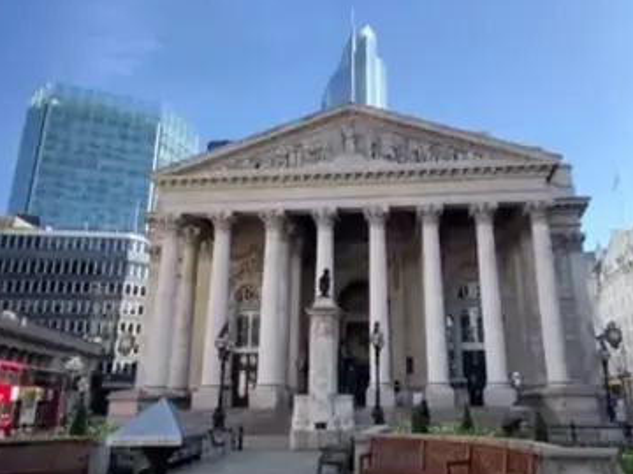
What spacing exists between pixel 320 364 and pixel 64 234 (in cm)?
6956

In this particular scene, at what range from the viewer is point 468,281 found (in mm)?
36142

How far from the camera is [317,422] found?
1993 centimetres

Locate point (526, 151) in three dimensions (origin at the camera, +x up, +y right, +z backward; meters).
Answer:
(5.10, 12.56, -31.64)

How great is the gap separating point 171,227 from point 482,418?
2053 centimetres

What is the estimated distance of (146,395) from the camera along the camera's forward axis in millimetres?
29157

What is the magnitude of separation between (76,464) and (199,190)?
76.0 feet

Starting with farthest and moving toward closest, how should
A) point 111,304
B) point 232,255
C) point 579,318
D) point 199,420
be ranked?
point 111,304 → point 232,255 → point 579,318 → point 199,420

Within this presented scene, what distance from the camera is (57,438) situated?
12691 millimetres

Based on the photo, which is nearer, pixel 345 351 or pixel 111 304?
pixel 345 351

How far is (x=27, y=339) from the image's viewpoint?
5094cm

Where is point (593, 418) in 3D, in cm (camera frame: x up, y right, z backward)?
(-901, 1373, -2605)

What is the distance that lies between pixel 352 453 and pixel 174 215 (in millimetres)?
23641

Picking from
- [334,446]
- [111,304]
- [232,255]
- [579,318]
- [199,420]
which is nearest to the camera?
[334,446]

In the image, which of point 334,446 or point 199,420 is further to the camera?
point 199,420

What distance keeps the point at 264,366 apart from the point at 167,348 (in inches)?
220

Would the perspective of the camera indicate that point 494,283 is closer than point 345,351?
Yes

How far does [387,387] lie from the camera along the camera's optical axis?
91.9ft

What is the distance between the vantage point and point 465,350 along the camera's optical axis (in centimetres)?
3499

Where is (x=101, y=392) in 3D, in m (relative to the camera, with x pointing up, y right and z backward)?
(-17.19, -23.61, -62.84)

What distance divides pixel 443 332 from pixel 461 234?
9442 mm

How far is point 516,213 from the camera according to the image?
33687 mm

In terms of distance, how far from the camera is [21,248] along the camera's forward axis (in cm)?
7860
